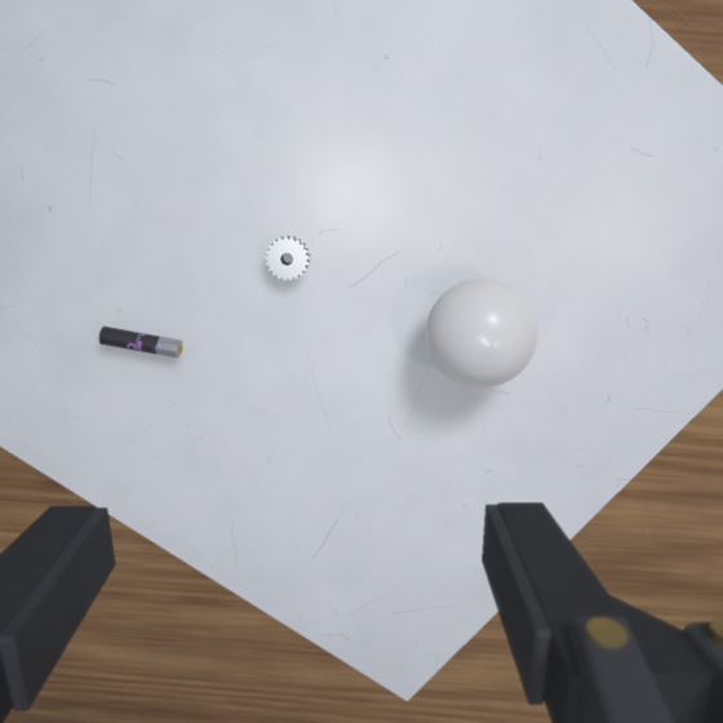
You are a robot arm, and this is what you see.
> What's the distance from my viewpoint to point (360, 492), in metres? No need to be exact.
~0.37 metres.
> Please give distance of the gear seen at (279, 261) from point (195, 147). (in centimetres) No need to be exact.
~7 centimetres.
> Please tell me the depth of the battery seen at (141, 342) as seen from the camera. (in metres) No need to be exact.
~0.34 metres.
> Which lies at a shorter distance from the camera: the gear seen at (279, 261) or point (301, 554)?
The gear seen at (279, 261).
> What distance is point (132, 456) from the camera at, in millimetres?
~368 millimetres.
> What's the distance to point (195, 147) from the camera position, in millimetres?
~314 millimetres.
